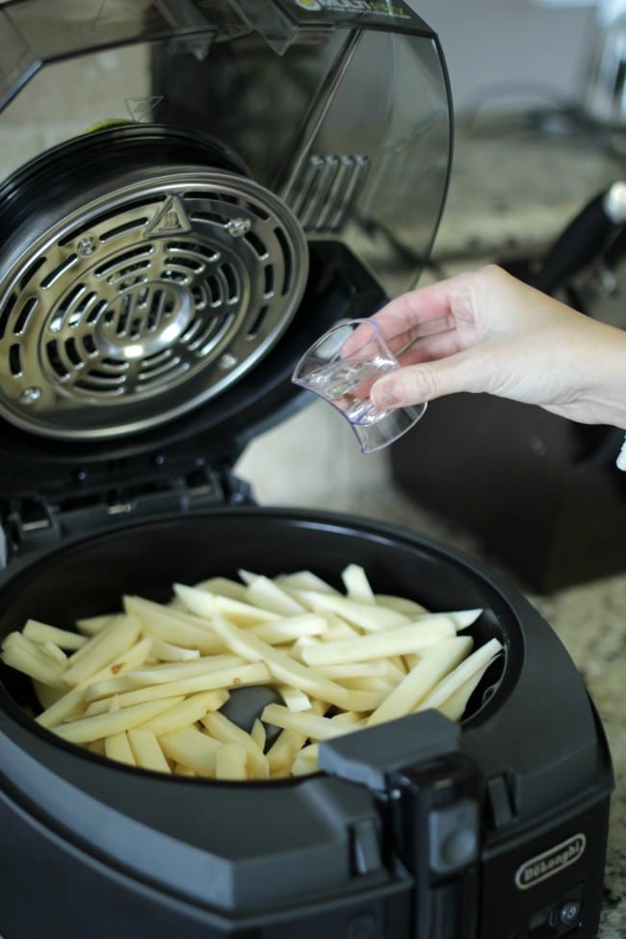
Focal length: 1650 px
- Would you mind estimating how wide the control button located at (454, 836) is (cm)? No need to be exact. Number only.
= 2
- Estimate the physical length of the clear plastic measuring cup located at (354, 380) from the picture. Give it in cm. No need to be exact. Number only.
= 7
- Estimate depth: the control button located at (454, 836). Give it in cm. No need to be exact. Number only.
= 66
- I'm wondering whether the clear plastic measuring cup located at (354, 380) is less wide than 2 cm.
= Nope
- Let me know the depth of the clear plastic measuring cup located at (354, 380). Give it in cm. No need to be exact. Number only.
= 84
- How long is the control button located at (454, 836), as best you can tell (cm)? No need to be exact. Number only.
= 3
